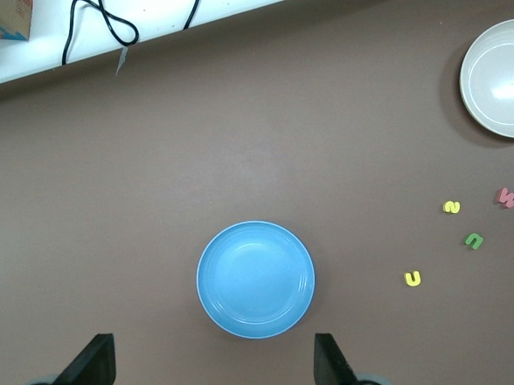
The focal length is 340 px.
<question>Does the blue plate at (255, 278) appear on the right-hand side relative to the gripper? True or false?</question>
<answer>True.</answer>
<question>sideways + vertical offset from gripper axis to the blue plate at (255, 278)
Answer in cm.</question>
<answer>4.1 to the right / 8.6 down</answer>
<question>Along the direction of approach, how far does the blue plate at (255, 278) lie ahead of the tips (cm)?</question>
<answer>41.0</answer>
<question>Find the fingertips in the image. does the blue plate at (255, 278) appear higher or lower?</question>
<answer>Higher.</answer>
